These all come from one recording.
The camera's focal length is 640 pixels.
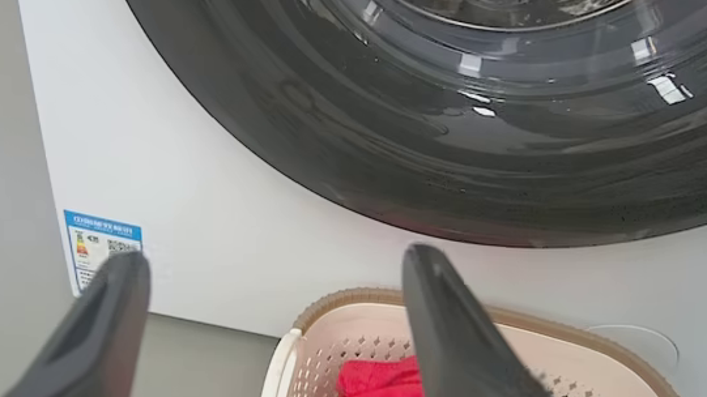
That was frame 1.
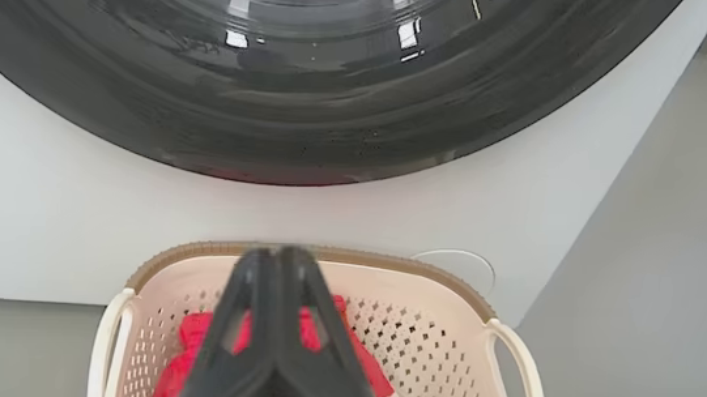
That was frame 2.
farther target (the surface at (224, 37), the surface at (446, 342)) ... the surface at (446, 342)
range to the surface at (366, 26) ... 42 centimeters
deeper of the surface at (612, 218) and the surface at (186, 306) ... the surface at (612, 218)
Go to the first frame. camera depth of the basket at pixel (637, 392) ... 51 centimeters
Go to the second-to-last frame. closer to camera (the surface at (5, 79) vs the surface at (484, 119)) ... the surface at (484, 119)
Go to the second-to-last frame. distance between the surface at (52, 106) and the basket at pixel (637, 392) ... 49 centimeters
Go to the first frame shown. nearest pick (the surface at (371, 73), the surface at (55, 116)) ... the surface at (371, 73)
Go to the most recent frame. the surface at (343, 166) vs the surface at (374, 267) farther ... the surface at (374, 267)
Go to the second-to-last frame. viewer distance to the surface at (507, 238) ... 45 centimeters
